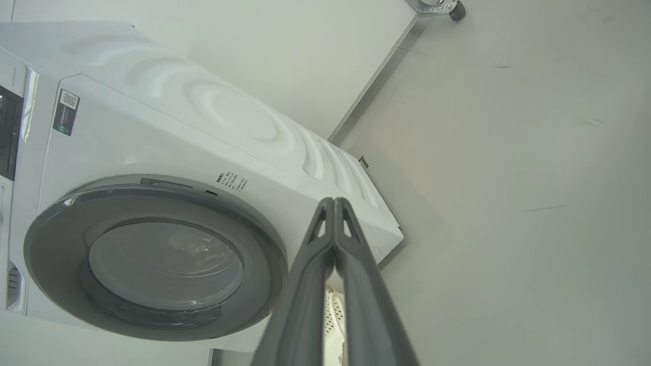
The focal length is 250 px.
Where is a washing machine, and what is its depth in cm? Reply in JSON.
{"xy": [166, 181], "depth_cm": 41.2}
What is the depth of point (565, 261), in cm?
37.4
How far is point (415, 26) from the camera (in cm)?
105.7
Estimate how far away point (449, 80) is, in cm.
75.9
